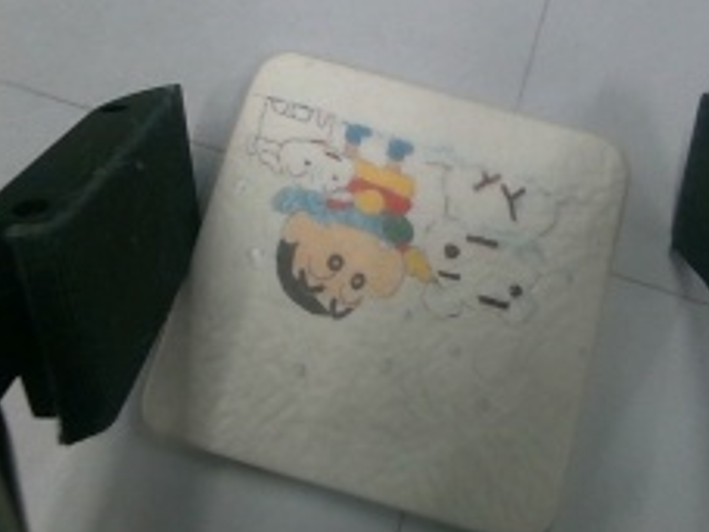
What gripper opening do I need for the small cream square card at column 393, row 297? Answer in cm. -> 6 centimeters
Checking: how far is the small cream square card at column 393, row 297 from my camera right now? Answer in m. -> 0.09 meters
